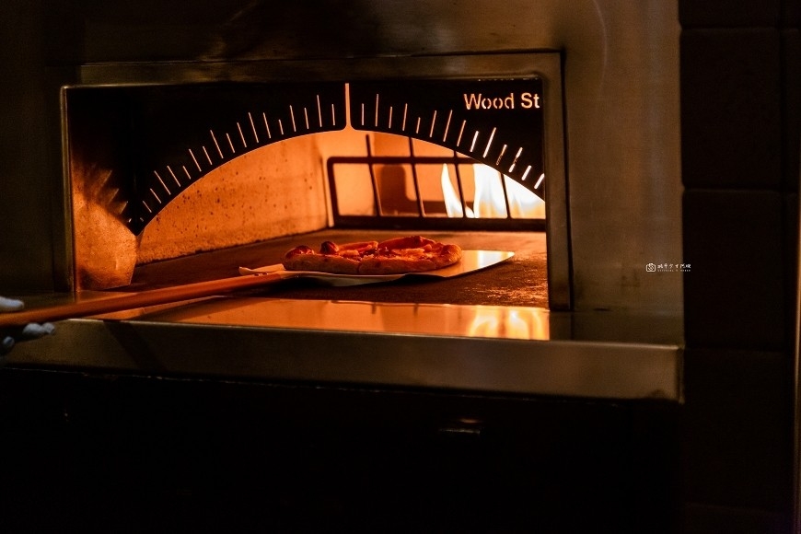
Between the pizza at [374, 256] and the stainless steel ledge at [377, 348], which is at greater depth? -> The pizza is further.
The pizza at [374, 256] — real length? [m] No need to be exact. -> Approximately 0.3 meters.
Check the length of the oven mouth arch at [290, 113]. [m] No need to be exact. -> It measures roughly 0.7 meters.
